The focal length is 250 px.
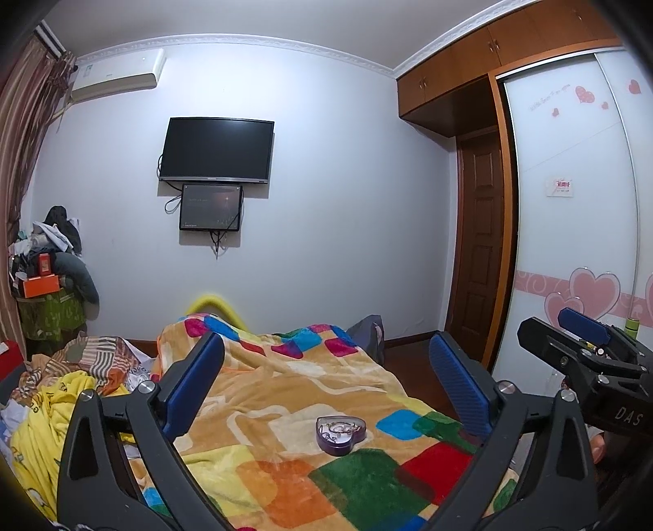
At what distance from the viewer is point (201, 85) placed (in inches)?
51.03

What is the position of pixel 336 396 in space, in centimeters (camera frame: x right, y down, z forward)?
(2.3, 32.5, 55.1)

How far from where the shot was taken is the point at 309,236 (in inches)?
68.10

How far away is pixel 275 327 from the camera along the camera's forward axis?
1.721 meters

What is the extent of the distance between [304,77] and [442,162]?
147.7 cm

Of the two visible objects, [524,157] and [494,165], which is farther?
[494,165]

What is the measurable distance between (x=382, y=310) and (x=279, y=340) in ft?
3.935

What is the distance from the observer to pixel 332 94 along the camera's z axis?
64.92 inches

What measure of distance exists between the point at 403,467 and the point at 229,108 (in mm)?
1977

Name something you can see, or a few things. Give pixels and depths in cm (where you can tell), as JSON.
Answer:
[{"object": "purple heart-shaped jewelry box", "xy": [340, 434], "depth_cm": 39.6}, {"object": "orange box", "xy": [41, 282]}, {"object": "colourful checked blanket", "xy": [286, 400], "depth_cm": 50.8}, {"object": "TV", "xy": [216, 149], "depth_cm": 136.7}, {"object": "wardrobe", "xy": [580, 204]}]

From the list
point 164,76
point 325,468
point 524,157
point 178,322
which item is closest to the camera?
point 325,468

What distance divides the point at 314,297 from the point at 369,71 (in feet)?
6.567

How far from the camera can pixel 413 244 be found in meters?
2.062

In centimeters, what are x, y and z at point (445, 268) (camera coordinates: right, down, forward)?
(114.6, 4.6, 225.1)

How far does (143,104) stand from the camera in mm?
1159

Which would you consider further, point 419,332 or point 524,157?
point 419,332

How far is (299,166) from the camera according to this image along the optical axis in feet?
5.391

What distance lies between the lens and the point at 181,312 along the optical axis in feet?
4.814
